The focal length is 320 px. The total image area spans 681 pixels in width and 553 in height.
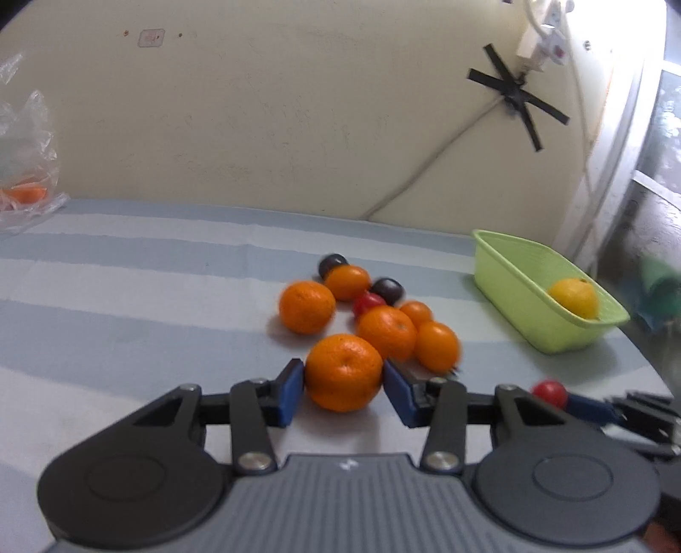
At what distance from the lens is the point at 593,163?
450mm

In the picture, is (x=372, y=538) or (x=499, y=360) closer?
(x=372, y=538)

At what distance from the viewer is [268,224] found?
348mm

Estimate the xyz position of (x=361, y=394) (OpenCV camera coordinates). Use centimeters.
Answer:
(0.6, 4.6, 13.8)

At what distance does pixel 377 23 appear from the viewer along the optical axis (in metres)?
0.282

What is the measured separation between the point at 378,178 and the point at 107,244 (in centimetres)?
34.1

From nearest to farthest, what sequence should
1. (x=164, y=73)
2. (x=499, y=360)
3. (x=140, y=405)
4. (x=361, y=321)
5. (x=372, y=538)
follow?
1. (x=372, y=538)
2. (x=140, y=405)
3. (x=361, y=321)
4. (x=499, y=360)
5. (x=164, y=73)

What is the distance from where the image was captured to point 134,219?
0.286 meters

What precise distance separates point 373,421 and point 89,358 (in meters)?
0.170

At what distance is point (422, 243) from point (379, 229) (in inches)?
2.37

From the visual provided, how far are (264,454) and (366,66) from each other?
15.96 inches

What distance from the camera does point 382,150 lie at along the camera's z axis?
391 mm

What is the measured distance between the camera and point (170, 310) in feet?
0.626

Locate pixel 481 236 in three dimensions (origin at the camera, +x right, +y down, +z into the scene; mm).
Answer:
(150, -64, 335)

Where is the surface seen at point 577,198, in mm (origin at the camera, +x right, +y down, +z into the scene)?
(463, -190, 499)

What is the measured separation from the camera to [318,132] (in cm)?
35.9

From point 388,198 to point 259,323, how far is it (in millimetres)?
302

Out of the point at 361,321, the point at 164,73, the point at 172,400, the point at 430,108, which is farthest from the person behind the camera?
the point at 430,108

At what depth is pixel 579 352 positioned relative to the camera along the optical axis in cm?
26.8

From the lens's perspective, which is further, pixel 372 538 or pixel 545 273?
pixel 545 273

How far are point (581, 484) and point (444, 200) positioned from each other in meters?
0.464

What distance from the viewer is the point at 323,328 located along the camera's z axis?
20.1cm

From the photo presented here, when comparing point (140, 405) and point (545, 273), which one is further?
point (545, 273)
